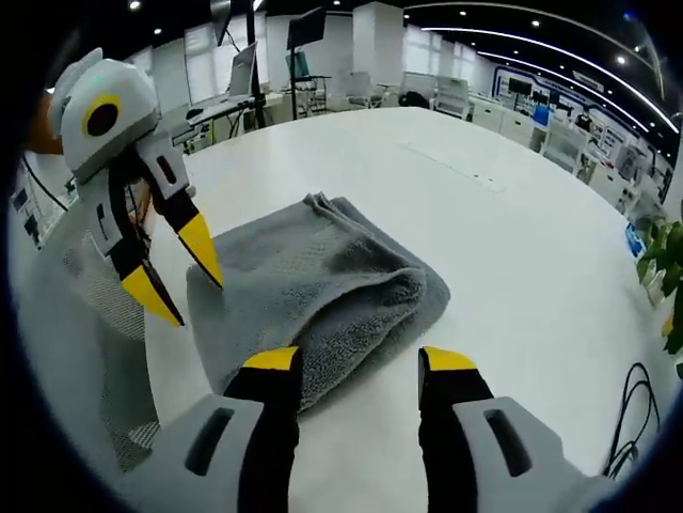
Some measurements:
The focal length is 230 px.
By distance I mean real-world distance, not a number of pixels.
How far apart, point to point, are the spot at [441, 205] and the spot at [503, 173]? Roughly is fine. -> Looks like 268 mm.
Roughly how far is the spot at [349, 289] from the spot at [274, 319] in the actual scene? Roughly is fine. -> That's roughly 56 mm.
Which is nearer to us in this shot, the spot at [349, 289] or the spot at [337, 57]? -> the spot at [349, 289]
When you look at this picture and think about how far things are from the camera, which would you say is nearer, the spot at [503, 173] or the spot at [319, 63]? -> The nearer one is the spot at [503, 173].
